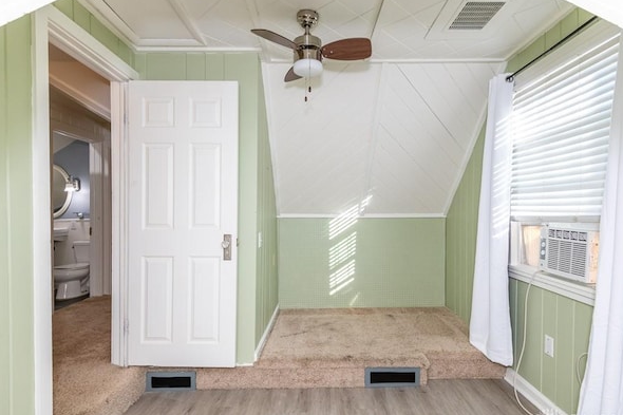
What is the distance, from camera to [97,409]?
192 cm

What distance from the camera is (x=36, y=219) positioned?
1.52 meters

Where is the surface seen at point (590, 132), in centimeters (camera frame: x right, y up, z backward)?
(156, 42, -187)

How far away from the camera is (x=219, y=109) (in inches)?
93.1

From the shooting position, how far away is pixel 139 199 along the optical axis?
2.38m

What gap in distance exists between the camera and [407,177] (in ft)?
11.2

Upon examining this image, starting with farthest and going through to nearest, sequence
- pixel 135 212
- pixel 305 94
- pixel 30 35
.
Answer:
pixel 305 94 > pixel 135 212 > pixel 30 35

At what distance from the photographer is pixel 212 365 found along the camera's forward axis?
2377 mm

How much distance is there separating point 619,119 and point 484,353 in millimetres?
1844

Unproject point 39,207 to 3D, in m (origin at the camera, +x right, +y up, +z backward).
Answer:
(-1.24, 0.00, -1.54)

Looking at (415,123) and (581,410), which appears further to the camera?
(415,123)

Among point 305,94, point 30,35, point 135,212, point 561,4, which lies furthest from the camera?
point 305,94

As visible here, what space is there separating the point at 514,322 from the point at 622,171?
1.43 meters

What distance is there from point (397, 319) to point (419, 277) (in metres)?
0.64

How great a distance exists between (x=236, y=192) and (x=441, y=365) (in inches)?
80.5

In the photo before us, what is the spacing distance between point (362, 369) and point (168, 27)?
274 cm

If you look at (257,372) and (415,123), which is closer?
(257,372)

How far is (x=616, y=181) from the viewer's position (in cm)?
151

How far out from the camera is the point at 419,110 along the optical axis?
9.57ft

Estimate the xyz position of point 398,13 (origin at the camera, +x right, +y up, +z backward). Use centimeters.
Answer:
(52, 116, -202)

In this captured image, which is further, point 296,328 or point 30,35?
point 296,328

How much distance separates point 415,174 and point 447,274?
124 cm

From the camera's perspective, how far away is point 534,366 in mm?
2257
